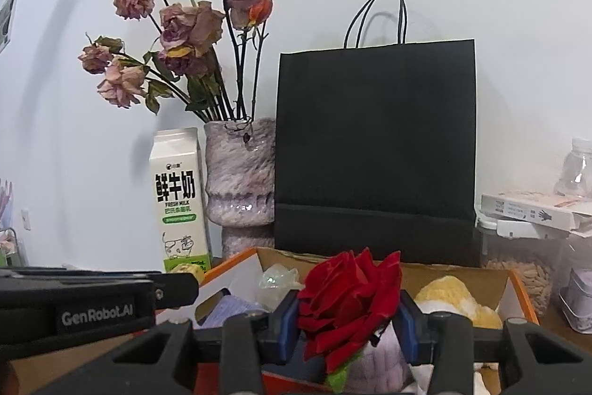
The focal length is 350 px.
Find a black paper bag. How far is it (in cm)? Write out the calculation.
Location: (377, 127)
Edges: (374, 47), (375, 257)
Span in the image = √((375 − 374)² + (257 − 47)²) = 210 px
Actual span ≈ 25.4 cm
Distance from the camera = focal length × actual span ÷ span in the image = 350 × 25.4 ÷ 210 = 42.3 cm
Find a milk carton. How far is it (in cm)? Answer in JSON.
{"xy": [175, 155], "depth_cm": 44.4}
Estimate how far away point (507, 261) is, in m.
0.383
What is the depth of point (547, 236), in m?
0.347
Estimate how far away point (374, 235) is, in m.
0.418
